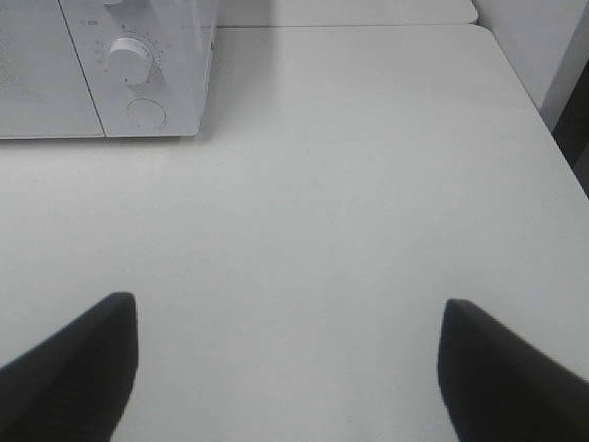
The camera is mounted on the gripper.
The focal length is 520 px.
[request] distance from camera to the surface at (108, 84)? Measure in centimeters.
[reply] around 46.5 centimeters
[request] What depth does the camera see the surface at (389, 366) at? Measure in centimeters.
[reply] around 37.1 centimeters
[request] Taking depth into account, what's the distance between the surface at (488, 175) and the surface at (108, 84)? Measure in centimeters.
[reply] around 36.2 centimeters
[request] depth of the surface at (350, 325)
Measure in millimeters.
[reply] around 393 millimeters
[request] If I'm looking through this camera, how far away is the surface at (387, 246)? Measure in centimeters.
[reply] around 44.0 centimeters
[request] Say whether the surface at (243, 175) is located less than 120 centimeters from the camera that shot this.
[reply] yep
